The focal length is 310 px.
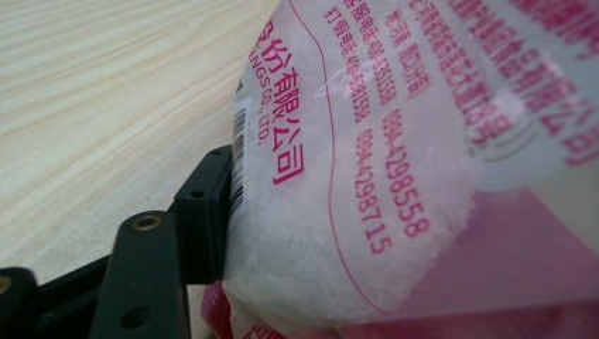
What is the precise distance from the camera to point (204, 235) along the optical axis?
0.252ft

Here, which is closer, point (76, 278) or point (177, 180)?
point (76, 278)

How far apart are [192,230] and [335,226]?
0.037 m

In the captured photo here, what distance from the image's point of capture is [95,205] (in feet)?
0.354

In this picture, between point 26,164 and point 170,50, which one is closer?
point 26,164

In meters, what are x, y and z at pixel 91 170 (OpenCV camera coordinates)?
(-0.079, 0.000, 0.115)

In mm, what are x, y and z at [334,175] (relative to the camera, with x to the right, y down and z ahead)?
(8, 1, 68)

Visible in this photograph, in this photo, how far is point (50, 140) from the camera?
0.386 ft

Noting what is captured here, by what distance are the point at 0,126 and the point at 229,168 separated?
97mm

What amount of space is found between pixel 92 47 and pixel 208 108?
0.222 ft

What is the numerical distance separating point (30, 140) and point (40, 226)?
3.8 centimetres

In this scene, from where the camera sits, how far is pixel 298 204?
0.069 meters

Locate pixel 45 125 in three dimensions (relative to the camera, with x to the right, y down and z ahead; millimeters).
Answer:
(-101, -18, 121)

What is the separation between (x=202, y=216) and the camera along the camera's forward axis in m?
0.076

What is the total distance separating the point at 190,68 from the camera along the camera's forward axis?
0.531 ft

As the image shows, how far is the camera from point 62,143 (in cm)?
11.8

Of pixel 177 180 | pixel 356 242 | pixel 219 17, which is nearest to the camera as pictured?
pixel 356 242

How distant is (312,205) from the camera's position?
6.8 cm

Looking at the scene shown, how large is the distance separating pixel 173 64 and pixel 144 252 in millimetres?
126

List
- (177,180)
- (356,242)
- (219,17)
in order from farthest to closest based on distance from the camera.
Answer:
(219,17) → (177,180) → (356,242)

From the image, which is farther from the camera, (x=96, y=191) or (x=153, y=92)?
(x=153, y=92)

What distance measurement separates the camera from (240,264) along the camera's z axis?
7.4 centimetres

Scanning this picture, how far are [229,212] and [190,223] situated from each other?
11 millimetres
